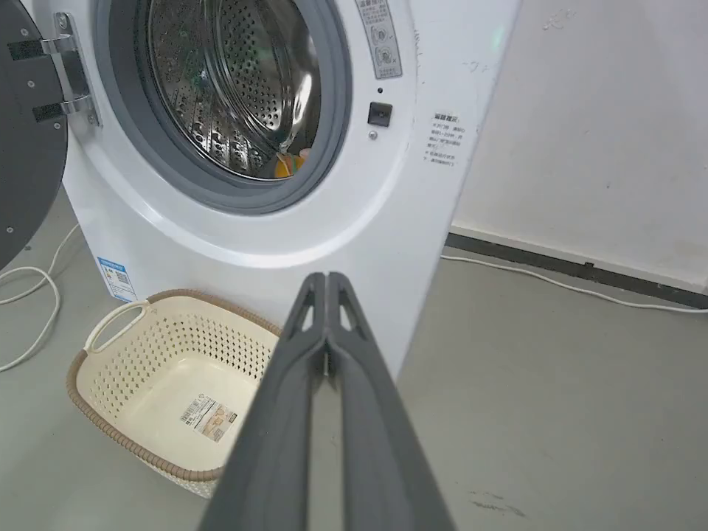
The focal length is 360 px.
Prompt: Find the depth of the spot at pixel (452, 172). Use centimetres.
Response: 36.3 centimetres

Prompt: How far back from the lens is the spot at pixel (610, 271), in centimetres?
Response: 93.2 centimetres

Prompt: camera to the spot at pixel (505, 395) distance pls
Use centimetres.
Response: 69.5 centimetres

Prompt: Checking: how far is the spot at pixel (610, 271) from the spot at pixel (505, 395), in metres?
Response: 0.477 metres

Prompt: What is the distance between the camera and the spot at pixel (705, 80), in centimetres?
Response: 68.3 centimetres

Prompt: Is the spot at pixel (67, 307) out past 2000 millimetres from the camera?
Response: no

